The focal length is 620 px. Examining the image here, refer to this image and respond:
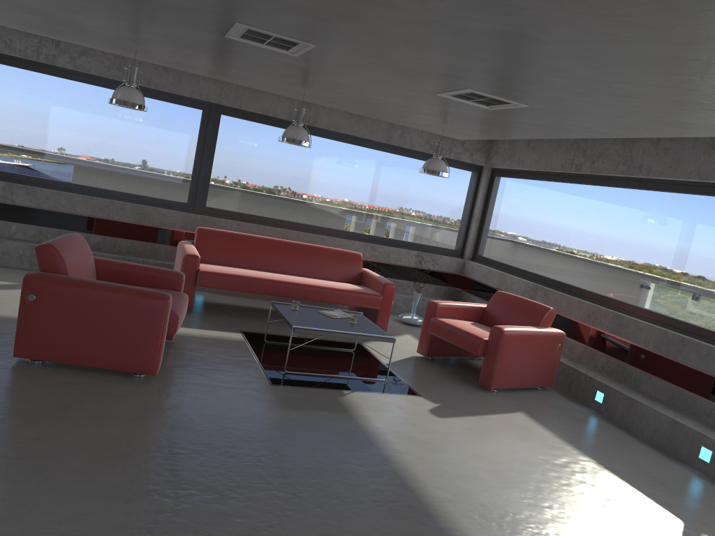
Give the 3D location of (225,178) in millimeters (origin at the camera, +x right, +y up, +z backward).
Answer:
(-1822, 1235, -8525)

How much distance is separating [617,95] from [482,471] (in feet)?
8.72

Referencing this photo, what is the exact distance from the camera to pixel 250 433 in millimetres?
4123

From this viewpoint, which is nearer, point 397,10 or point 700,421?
point 397,10

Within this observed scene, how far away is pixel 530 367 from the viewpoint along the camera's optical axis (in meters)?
6.42

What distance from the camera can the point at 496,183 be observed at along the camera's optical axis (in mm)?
9652

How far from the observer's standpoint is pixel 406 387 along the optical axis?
582 cm

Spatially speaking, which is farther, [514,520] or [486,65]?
[486,65]

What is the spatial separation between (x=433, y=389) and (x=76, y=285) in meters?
3.28

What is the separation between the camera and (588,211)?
7.67 meters

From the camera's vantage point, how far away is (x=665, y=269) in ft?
21.3

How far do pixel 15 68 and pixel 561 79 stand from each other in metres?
6.60

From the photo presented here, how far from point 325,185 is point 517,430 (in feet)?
16.1

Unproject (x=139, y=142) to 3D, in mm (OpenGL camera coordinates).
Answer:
(-2846, 1635, -8077)

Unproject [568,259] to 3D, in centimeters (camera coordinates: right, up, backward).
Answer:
(269, 11, -788)

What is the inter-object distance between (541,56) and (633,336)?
4059 millimetres

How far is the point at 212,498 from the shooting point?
3243 millimetres

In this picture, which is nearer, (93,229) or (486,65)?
(486,65)

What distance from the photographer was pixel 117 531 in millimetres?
2812

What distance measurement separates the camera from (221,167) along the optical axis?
8487mm

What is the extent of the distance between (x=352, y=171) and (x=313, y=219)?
3.01 feet

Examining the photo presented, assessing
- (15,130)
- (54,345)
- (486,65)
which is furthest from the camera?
(15,130)

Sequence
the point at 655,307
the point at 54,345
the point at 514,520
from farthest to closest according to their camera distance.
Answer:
the point at 655,307 > the point at 54,345 > the point at 514,520
